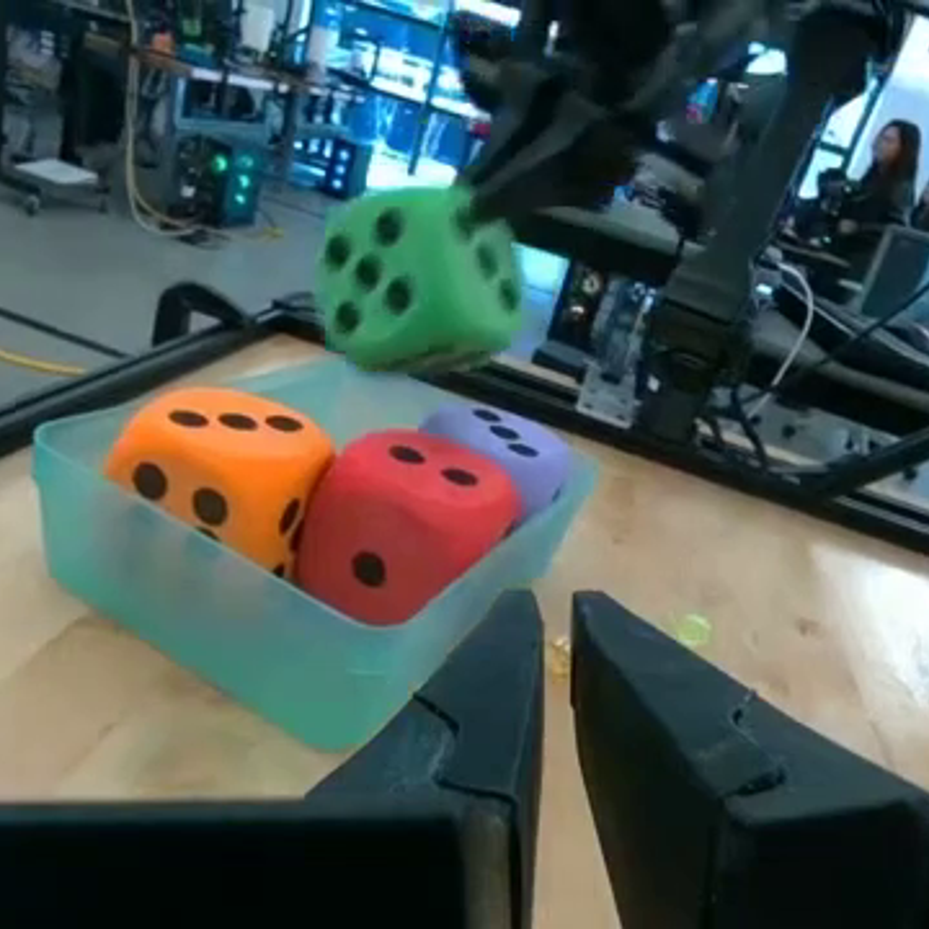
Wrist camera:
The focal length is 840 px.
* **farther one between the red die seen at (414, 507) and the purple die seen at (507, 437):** the purple die
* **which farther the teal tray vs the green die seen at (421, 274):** the green die
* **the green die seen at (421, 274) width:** 10 centimetres
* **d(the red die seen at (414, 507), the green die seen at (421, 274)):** 11 centimetres
